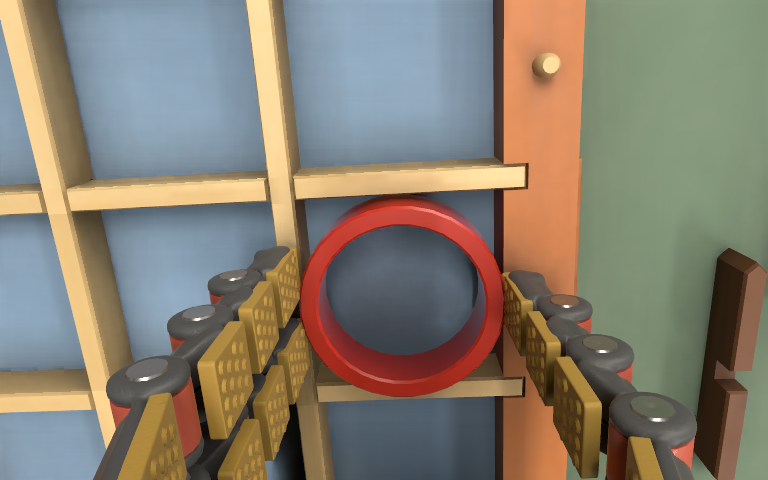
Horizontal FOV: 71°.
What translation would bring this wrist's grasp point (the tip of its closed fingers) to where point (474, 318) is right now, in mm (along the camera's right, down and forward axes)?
(27, 2, 27)

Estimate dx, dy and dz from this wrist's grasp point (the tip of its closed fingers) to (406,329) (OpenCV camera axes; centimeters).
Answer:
(0.3, 0.9, 4.9)

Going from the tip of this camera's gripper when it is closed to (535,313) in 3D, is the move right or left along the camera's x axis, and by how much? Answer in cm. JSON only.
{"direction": "right", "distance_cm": 3.6}

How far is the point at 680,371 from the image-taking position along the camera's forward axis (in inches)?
9.04

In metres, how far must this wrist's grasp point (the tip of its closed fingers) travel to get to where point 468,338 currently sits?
0.035

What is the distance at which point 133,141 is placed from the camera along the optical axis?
7.78 inches

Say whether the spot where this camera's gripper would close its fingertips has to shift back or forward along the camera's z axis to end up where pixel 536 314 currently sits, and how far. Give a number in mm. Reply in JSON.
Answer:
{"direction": "back", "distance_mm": 19}

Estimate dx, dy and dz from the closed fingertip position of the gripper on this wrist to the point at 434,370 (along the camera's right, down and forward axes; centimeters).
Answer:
(1.2, 1.9, 2.3)

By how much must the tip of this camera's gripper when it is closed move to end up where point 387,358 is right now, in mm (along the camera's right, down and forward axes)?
(-4, 18, 35)

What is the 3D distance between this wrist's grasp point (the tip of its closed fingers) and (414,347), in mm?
54

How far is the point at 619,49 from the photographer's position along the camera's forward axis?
19.4 centimetres

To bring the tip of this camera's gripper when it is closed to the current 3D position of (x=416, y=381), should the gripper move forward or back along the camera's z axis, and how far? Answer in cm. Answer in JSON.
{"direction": "forward", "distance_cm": 2.1}

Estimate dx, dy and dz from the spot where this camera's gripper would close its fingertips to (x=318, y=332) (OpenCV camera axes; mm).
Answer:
(-28, 5, 16)

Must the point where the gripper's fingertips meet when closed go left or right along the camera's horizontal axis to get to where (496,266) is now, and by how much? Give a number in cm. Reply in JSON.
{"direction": "right", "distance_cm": 3.1}

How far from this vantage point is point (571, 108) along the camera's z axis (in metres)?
0.169

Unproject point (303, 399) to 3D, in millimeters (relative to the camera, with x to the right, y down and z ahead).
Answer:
(-30, 60, 203)

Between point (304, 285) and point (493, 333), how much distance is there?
0.214ft

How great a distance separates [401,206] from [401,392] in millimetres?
66

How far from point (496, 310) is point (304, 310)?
6.4 centimetres

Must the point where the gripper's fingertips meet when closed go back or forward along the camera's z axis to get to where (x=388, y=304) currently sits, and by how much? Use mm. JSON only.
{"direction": "forward", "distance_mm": 46}
